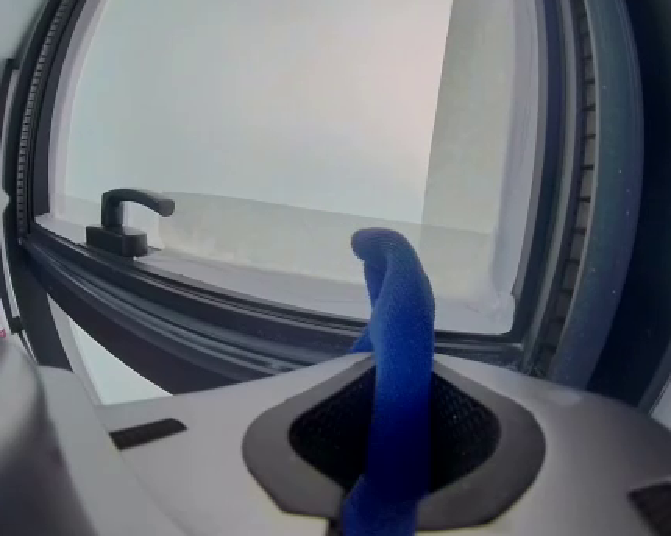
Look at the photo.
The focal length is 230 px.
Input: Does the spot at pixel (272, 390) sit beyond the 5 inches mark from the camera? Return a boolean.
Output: False
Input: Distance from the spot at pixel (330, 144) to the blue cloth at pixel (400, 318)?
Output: Around 5 inches
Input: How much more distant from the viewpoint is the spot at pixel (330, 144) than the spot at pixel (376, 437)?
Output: Around 3 inches
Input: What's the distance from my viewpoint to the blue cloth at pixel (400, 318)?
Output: Around 3 inches
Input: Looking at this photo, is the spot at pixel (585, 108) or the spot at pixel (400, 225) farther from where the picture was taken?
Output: The spot at pixel (400, 225)
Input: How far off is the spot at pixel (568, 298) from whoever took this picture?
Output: Around 3 inches
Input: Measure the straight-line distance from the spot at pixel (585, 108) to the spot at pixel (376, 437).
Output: Around 7 inches
